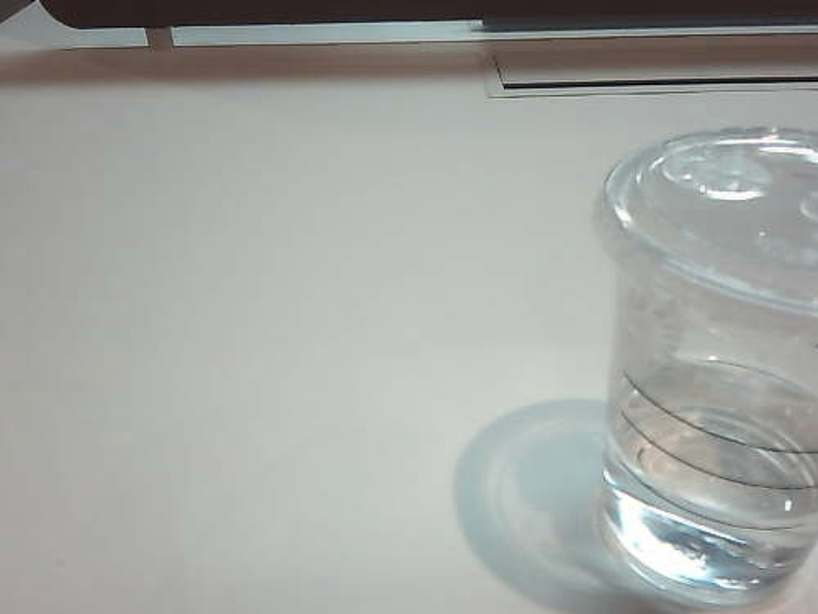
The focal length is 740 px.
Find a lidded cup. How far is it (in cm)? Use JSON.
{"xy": [755, 370], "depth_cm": 17.1}
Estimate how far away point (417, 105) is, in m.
0.59
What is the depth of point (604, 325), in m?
0.36
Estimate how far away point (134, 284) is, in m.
0.40
